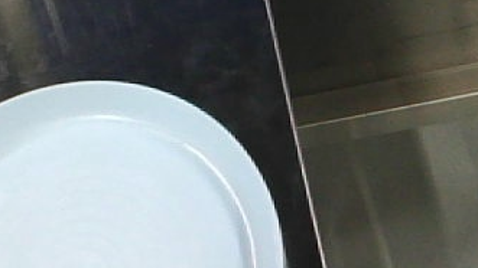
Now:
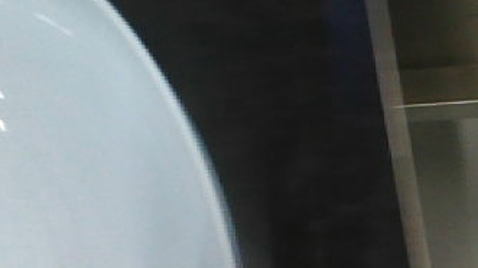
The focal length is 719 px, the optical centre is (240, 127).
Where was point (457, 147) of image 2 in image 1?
[429, 185]
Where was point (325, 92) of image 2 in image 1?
out of view
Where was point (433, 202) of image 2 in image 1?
[414, 238]
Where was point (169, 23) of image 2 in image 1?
out of view
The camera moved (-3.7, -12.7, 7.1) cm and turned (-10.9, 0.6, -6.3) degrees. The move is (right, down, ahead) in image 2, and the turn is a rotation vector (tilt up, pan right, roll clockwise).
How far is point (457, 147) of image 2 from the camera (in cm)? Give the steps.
In image 1: (429, 185)
Lens distortion: small
Corrected for the turn = (429, 185) rotated by (10.9, -0.6, 6.3) degrees = (421, 68)
Shift in y = 68 - 147 = -79 px
Pixels from centre = 68 - 127 = -59 px
Depth = (focal length * move down - pixels from centre * move ahead) / shift = (719 * (-12.7) - (-59) * 7.1) / (-79) = (-9131.3 - (-418.9)) / (-79) = -8712.4 / (-79) = 110.3 cm
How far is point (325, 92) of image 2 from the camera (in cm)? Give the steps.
In image 1: out of view, so can't triangulate
Depth by eye ~ 28.7 cm
